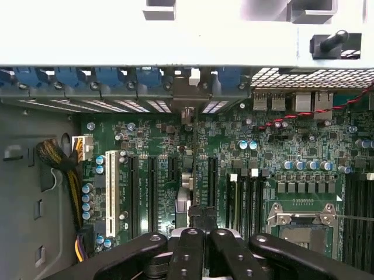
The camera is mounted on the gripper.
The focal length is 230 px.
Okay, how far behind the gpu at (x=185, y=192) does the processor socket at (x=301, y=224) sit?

approximately 6.1 cm

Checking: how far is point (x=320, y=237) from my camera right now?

approximately 23.8 cm

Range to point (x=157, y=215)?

approximately 23.8 cm

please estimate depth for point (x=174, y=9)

approximately 22.0 cm

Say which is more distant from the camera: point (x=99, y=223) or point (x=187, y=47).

point (x=99, y=223)

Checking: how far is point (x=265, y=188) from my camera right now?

approximately 23.8 cm

